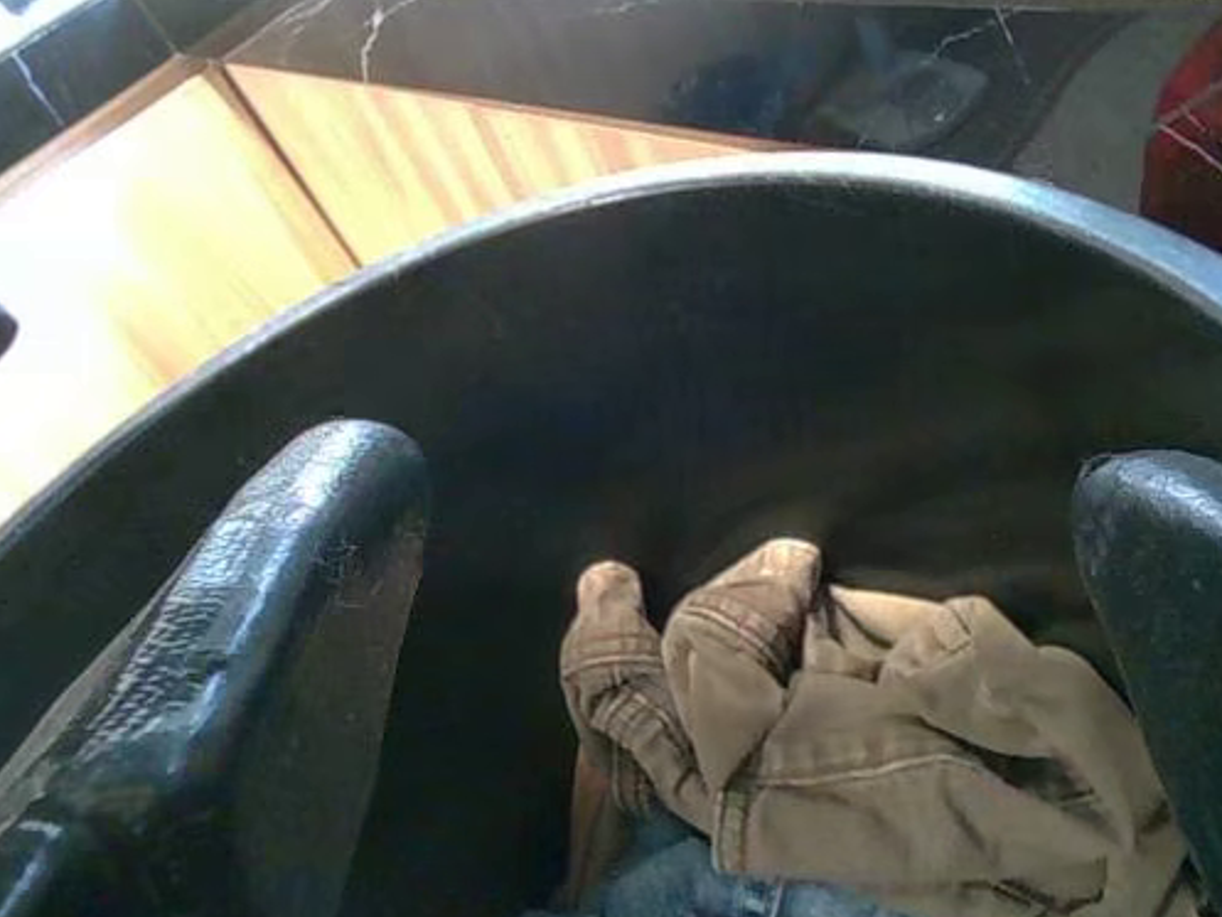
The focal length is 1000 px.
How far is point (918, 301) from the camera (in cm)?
22.3
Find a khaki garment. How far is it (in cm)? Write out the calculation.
Pixel: (881, 746)
Edges: (874, 896), (953, 601)
Size in the image = √((953 − 874)² + (896 − 601)²) = 305 px
Physical size ≈ 8.1 cm
Depth = focal length × physical size ÷ size in the image = 1000 × 8.1 ÷ 305 = 26.6 cm
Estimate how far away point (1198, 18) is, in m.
0.36
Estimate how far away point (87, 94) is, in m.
0.98
